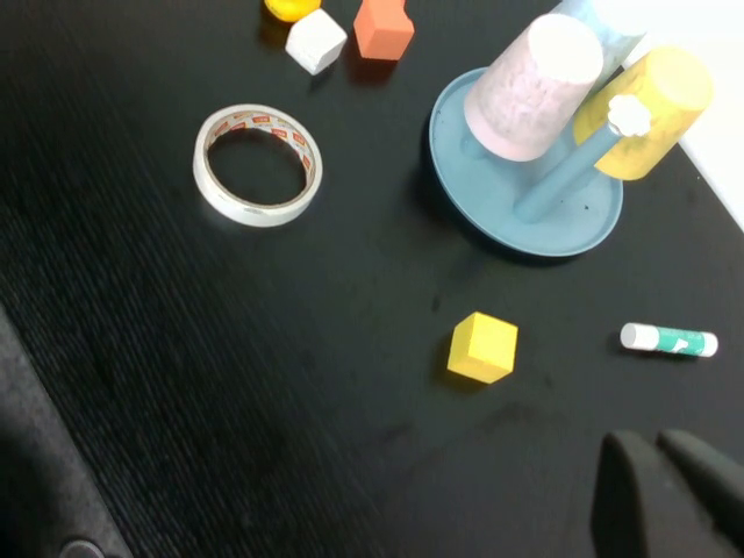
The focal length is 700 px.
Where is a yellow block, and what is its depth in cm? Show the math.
Location: (484, 340)
Edges: (452, 337), (514, 358)
Apparent size = √((514 - 452)² + (358 - 337)²) = 65 px
Real size ≈ 4.6 cm
Depth = focal length · real size / apparent size = 700 · 4.6 / 65 = 49.5 cm
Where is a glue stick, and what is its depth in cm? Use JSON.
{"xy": [636, 336], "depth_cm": 53.8}
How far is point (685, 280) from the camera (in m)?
0.598
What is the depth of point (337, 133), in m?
0.540
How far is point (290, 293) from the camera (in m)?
0.477
